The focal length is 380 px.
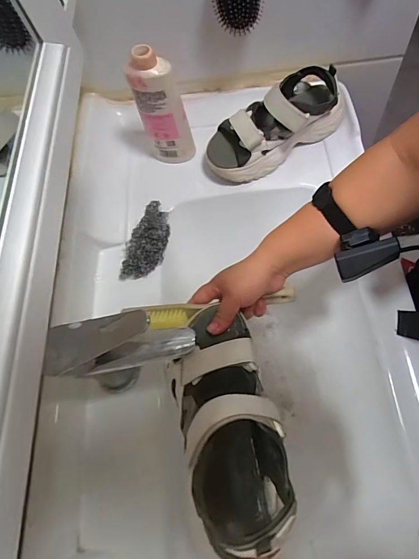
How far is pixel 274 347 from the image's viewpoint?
0.604 m

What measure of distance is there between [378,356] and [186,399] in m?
0.294

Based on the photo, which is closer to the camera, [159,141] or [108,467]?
[108,467]

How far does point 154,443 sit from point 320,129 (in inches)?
20.16

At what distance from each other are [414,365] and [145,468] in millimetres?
370

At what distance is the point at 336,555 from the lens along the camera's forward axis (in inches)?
17.89

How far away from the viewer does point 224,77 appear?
24.75 inches

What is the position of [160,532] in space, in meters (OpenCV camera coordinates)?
(-0.046, 0.268, 0.472)

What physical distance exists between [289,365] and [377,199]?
1.027 ft

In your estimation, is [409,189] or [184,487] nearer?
[409,189]

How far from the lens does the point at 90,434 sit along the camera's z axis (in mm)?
503

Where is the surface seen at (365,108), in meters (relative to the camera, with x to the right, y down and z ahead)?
(0.370, -0.407, 0.795)

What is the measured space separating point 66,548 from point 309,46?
734 millimetres

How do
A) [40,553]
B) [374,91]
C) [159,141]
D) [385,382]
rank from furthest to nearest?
[374,91] → [159,141] → [385,382] → [40,553]

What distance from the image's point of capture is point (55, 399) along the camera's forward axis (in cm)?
49.9

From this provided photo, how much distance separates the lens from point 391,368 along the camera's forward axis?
52.8cm

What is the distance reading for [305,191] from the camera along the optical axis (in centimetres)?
59.2

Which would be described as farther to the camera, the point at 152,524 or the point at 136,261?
the point at 136,261

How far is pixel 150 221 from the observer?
1.816ft

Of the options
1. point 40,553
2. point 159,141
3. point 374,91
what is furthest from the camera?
point 374,91

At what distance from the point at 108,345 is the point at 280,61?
530 millimetres

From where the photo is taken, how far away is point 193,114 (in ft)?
2.141

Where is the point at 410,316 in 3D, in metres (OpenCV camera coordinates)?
(0.243, 0.044, 0.433)
